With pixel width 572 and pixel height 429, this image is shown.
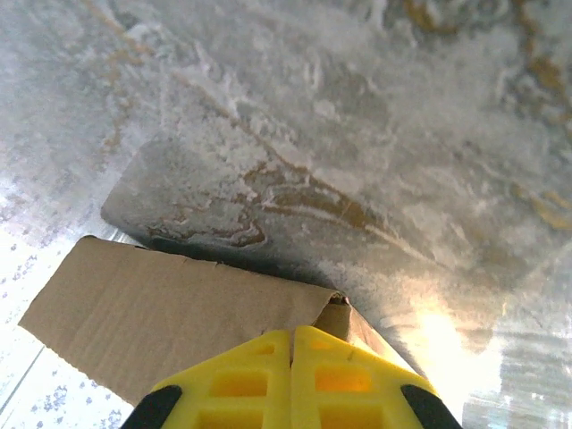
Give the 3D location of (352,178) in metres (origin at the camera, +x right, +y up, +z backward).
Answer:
(0.012, 0.007, -0.064)

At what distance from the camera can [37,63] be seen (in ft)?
0.23

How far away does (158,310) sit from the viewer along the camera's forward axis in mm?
130

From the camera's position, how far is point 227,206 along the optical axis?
0.10 meters

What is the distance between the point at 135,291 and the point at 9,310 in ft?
1.91

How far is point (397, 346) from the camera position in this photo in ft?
0.57

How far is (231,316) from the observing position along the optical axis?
113 mm

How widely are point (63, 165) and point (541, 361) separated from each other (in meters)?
0.18

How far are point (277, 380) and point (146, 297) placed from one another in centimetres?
8.8

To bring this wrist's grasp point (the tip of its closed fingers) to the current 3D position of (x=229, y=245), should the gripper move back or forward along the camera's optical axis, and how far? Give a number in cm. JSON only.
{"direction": "forward", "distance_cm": 3.8}

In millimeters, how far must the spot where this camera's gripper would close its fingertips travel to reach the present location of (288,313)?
12

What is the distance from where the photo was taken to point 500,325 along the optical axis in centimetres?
10.0

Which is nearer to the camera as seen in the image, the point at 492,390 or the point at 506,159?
the point at 506,159

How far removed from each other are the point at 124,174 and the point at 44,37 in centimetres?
5.0

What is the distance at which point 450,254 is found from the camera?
75 mm

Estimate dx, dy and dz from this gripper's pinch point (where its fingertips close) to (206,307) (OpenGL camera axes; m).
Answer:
(-0.029, 0.004, -0.027)

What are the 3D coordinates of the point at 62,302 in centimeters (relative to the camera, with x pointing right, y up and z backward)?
(-10.2, -4.0, -15.7)

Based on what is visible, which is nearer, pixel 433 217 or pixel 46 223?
pixel 433 217

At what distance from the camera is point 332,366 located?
7.2 centimetres

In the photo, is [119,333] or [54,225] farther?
[54,225]

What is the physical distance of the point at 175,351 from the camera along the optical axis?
0.12 metres

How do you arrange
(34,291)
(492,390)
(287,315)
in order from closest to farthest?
(287,315) < (492,390) < (34,291)

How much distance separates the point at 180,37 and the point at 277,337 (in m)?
0.07

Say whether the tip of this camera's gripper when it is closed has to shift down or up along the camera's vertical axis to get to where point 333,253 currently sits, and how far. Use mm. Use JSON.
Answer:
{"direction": "up", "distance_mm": 24}

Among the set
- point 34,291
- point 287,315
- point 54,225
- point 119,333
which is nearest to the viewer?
point 287,315

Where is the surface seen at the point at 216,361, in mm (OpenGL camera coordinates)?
(-15, -31, -74)
